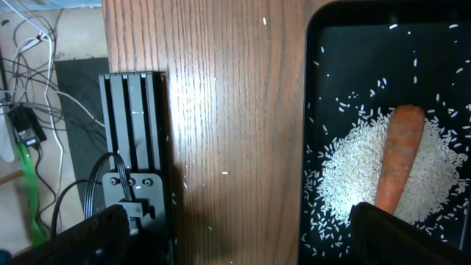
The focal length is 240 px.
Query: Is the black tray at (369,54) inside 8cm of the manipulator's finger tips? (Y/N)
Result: N
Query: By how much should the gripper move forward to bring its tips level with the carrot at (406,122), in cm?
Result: 12.3
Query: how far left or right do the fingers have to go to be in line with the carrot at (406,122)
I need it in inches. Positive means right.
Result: 6.0
